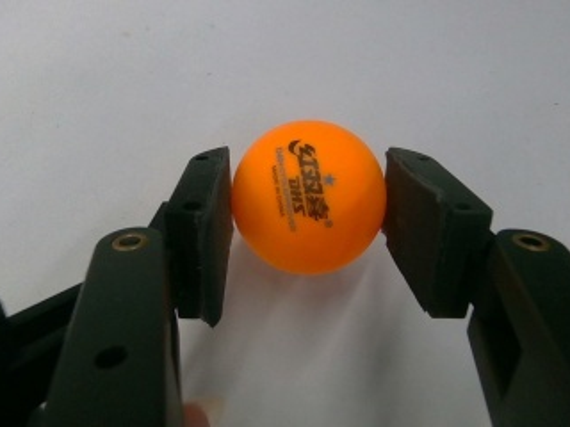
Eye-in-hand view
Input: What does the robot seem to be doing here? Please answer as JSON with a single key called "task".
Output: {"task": "gripping a table tennis ball"}
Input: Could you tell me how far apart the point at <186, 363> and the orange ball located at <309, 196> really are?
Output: 6.5 cm
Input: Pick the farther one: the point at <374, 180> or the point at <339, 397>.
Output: the point at <339, 397>
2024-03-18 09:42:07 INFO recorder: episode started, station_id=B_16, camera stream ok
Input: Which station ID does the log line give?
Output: The log line gives the station ID as B_16.
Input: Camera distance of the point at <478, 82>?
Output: 17.4 cm
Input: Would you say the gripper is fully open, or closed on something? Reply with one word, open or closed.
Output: Closed
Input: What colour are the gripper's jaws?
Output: Black or very dark grey
